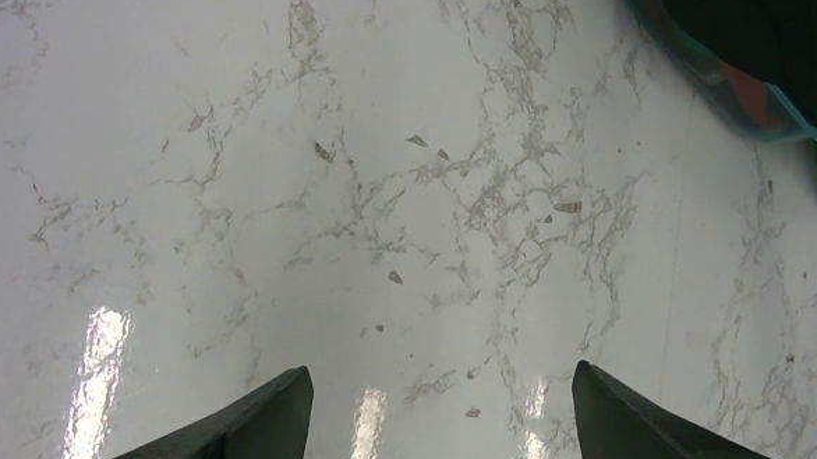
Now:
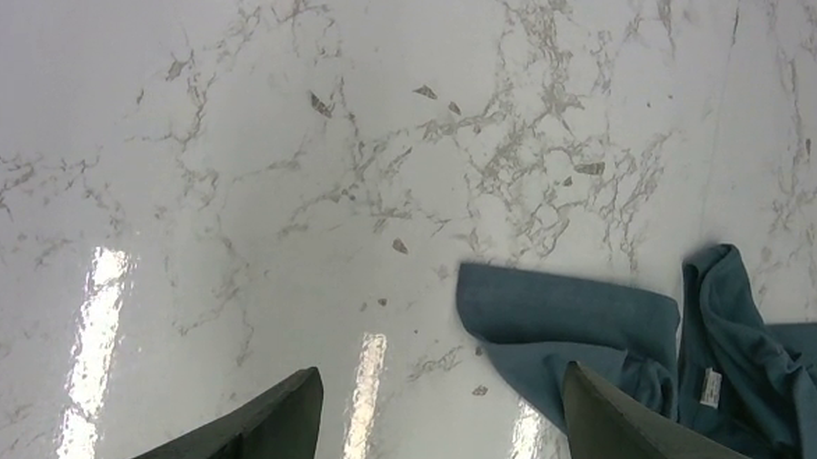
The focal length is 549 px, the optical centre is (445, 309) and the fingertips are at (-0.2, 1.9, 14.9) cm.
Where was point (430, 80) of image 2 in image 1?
[420, 130]
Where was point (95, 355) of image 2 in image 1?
[116, 375]
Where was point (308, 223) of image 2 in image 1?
[312, 257]
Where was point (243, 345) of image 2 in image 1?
[251, 367]
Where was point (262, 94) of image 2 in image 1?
[272, 143]
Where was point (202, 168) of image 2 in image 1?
[218, 207]
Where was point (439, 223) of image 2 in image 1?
[431, 257]
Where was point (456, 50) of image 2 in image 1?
[443, 105]
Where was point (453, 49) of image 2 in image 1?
[441, 104]
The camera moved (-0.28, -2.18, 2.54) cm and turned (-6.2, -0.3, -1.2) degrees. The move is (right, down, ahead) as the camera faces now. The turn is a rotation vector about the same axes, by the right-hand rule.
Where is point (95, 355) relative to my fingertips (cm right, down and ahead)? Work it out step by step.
Match in image 1: (116, 375)
Lens distortion: small
With the camera's turn undone = (116, 375) rotated by (6.2, 0.3, 1.2) degrees = (121, 308)
Disparity in y = 308 − 355 = -47 px
Pixels from centre = 308 − 309 = -1 px
Depth = (focal length × move down − pixels from centre × move ahead) ÷ disparity = (549 × (-2.18) − (-1) × 2.54) ÷ (-47) = (-1196.82 − (-2.54)) ÷ (-47) = -1194.28 ÷ (-47) = 25.4 cm
Right of the camera ≈ -16.4 cm
Down from the camera ≈ 2.1 cm
Offset = (right, down, depth) − fingertips = (-16.4, 2.1, 25.4) − (-0.2, 1.9, 14.9) = (-16.2, 0.2, 10.5) cm
Between the fingers? no
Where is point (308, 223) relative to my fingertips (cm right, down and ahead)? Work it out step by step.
Match in image 1: (312, 257)
Lens distortion: small
With the camera's turn undone = (312, 257) rotated by (6.2, 0.3, 1.2) degrees = (315, 193)
Disparity in y = 193 − 223 = -30 px
Pixels from centre = 193 − 309 = -116 px
Depth = (focal length × move down − pixels from centre × move ahead) ÷ disparity = (549 × (-2.18) − (-116) × 2.54) ÷ (-30) = (-1196.82 − (-294.64)) ÷ (-30) = -902.18 ÷ (-30) = 30.1 cm
Right of the camera = (x − centre x) × depth ÷ focal length = (308 − 445) × 30.1 ÷ 549 = -7.5 cm
Down from the camera = (y − centre y) × depth ÷ focal length = (223 − 309) × 30.1 ÷ 549 = -4.7 cm
Offset = (right, down, depth) − fingertips = (-7.5, -4.7, 30.1) − (-0.2, 1.9, 14.9) = (-7.3, -6.6, 15.2) cm
Between the fingers? no
